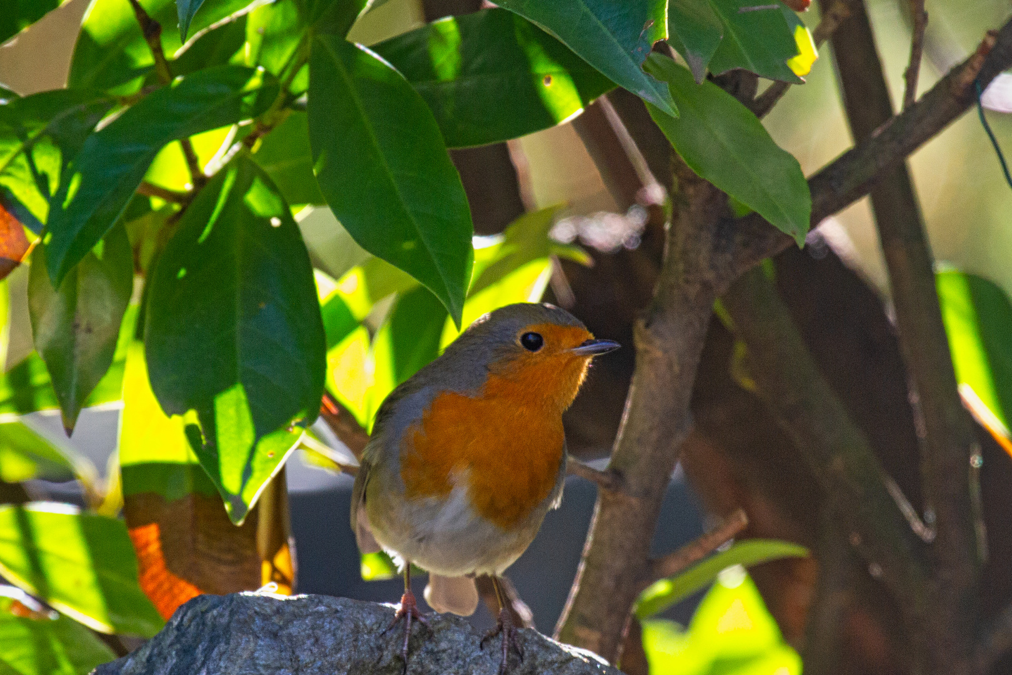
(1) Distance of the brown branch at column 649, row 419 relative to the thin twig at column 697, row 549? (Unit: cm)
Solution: 5.2 centimeters
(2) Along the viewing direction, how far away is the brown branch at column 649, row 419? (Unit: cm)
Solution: Roughly 46.7 centimeters.
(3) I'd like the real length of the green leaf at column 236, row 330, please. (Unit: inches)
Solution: I'd guess 3.9 inches.
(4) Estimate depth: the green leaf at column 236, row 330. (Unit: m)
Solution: 0.411 meters from the camera.
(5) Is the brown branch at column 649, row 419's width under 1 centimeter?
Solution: no
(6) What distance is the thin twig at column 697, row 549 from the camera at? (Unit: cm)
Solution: The camera is 48.7 centimeters from the thin twig at column 697, row 549.
